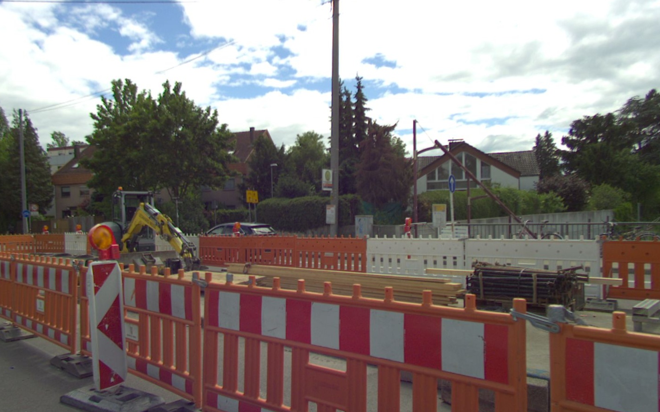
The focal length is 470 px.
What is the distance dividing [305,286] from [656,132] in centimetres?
8252

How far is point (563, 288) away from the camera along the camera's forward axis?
6.07m

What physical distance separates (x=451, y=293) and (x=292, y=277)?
3.01m

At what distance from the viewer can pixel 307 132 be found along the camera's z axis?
55275 mm

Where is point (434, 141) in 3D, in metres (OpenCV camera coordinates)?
(3.96, -2.40, 18.50)

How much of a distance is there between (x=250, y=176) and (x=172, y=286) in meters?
33.8

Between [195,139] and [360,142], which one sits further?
[195,139]

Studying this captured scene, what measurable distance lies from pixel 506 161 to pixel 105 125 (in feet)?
124

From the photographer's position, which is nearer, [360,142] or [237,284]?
[237,284]

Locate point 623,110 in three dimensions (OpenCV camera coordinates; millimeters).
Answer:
(43850, -13924, 75784)

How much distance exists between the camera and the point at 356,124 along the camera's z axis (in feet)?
93.2

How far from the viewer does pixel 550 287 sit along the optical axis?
6120 mm

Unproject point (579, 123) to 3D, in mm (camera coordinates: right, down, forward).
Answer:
(32222, -10381, 64939)

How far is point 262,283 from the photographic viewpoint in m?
8.10

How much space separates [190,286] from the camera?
320 inches

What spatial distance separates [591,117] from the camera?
6367 centimetres

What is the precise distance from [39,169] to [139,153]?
95.7 ft

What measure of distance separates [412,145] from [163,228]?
479 inches

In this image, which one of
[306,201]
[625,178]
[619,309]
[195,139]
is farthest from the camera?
[625,178]

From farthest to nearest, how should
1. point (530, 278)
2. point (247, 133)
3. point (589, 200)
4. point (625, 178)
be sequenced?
1. point (625, 178)
2. point (247, 133)
3. point (589, 200)
4. point (530, 278)

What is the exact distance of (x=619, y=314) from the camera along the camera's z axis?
6.37m

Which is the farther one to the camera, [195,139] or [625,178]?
[625,178]

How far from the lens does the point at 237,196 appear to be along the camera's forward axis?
45.1 meters
